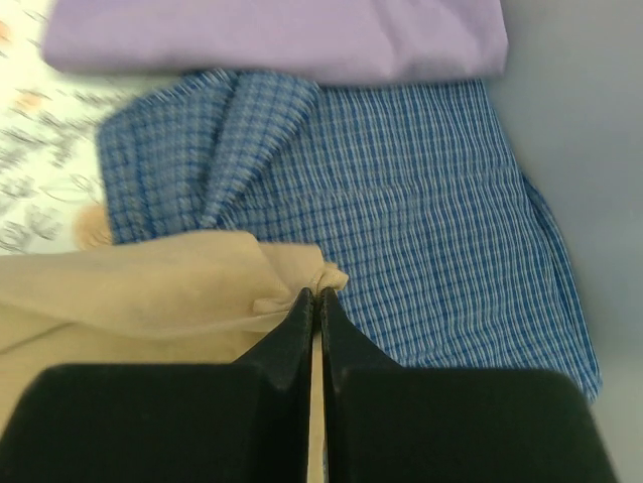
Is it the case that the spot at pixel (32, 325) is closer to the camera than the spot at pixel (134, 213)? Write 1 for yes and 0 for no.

1

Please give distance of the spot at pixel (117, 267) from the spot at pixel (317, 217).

12.0 cm

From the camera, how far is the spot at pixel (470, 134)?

28.3 cm

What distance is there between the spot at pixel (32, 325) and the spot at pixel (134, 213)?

8.1 cm

